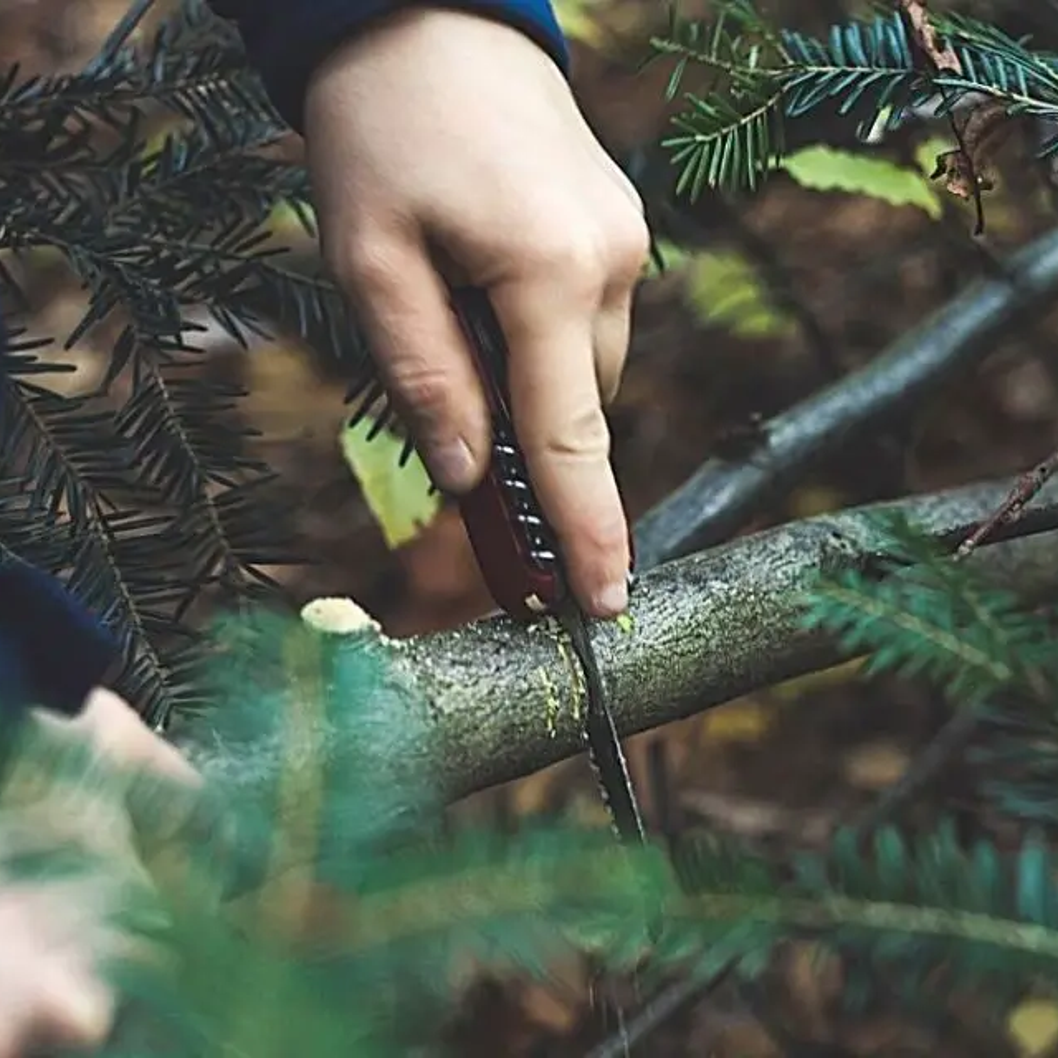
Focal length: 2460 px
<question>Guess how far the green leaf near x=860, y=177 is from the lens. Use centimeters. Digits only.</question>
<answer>88.9</answer>
